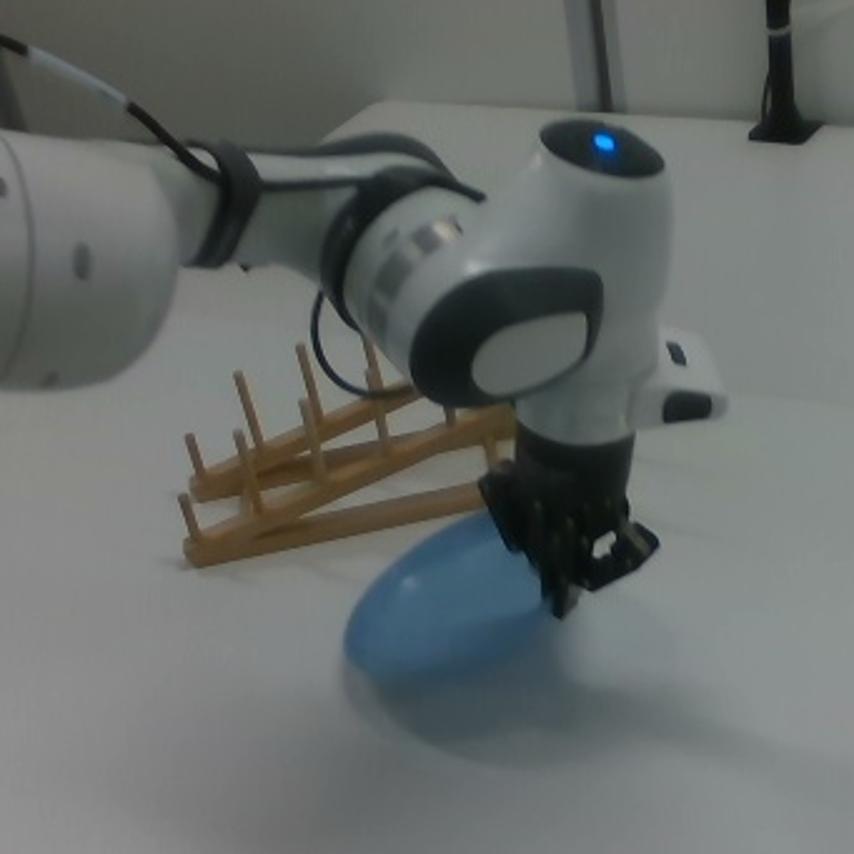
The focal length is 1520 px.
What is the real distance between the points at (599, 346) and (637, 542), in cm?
16.3
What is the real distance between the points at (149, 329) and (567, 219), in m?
0.232
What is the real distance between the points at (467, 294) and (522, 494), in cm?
24.6
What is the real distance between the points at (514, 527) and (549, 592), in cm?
5.4
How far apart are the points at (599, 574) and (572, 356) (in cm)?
21.2
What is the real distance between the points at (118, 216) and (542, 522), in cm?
41.3
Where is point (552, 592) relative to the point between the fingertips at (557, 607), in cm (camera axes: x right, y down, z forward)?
-0.3, -1.2, -1.3
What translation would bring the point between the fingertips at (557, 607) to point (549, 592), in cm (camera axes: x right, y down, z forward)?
-0.5, -1.2, -1.7
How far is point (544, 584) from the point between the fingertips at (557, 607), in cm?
3.0
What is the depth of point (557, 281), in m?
0.784
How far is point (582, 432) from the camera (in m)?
0.883
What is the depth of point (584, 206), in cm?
78.4
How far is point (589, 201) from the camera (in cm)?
78.4
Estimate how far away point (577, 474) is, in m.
0.912
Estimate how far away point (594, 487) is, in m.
0.922
